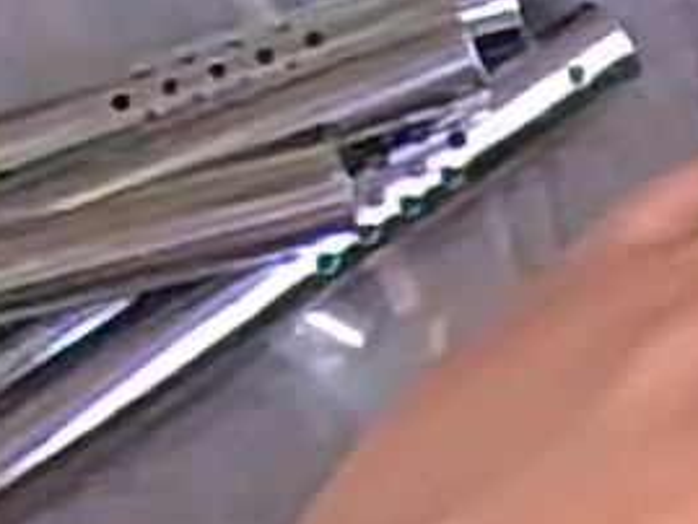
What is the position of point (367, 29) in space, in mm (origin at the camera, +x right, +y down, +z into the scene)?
(2, -29, 247)

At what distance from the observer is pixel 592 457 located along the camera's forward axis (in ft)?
0.620

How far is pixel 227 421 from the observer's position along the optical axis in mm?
243

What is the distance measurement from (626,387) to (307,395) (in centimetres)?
6.0

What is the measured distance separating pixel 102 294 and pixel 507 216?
5.1 cm

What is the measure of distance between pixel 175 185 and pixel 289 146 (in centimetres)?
1.5

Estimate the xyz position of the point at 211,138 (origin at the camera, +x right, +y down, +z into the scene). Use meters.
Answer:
(-0.017, -0.015, 0.246)

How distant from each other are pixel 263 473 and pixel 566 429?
58mm

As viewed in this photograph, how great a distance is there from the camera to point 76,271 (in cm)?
24.5

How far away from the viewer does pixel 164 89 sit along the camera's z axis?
0.807ft

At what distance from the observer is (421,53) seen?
0.801 ft

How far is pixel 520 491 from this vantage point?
19.1 centimetres

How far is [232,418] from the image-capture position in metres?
0.243

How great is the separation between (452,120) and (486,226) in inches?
0.62

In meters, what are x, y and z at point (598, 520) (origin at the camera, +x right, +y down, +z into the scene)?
(0.023, 0.024, 0.183)

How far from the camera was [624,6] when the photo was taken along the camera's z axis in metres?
0.259

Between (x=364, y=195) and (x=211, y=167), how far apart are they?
2.0cm

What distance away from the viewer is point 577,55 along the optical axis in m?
0.244
